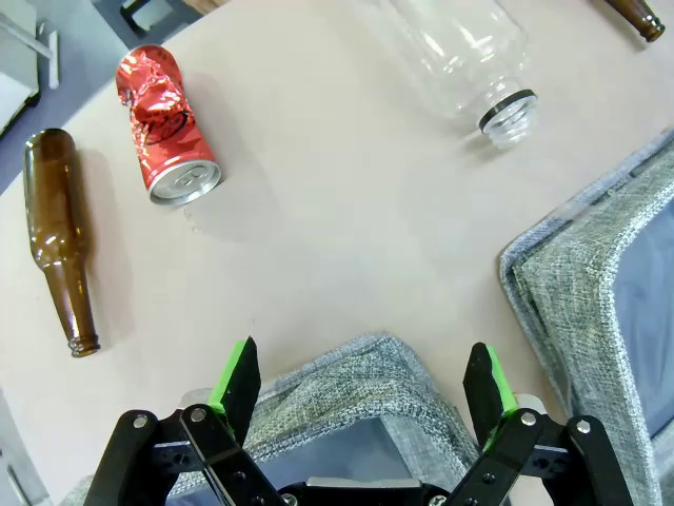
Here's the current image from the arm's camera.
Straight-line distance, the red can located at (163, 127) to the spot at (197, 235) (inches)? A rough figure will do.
Approx. 3 in
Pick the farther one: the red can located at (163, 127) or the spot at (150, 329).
The spot at (150, 329)
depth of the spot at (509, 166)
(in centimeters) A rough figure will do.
Approx. 24 cm
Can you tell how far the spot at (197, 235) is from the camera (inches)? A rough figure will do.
Approx. 11 in
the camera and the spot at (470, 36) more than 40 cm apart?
No
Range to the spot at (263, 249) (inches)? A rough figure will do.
Approx. 10 in
